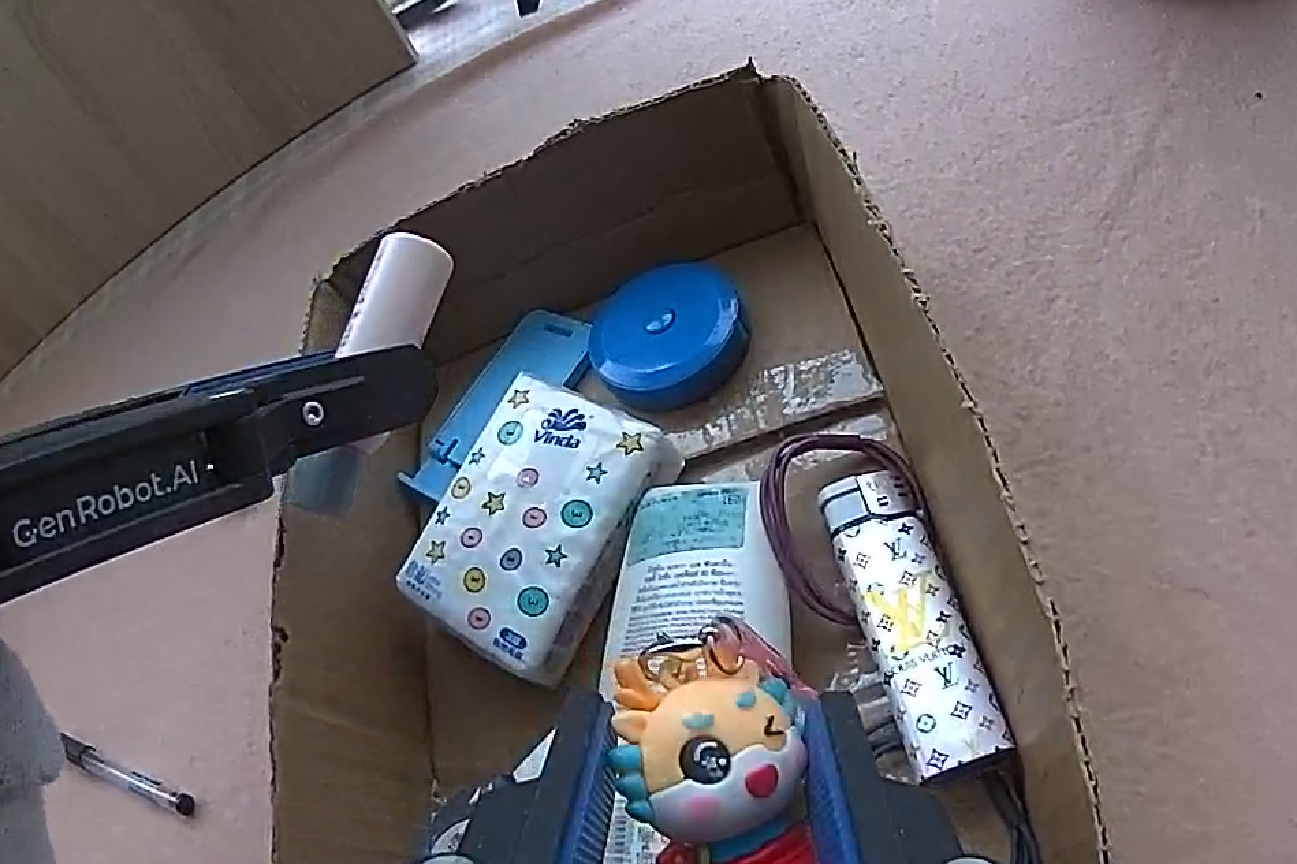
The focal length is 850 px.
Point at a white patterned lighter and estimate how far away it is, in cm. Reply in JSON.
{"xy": [949, 714], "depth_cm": 17.0}
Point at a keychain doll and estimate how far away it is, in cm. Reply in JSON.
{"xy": [705, 758], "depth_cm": 10.7}
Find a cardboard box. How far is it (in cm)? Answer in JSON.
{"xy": [729, 171], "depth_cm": 25.2}
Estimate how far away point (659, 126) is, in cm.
23.5
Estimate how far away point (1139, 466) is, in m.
0.202
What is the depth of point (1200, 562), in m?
0.185
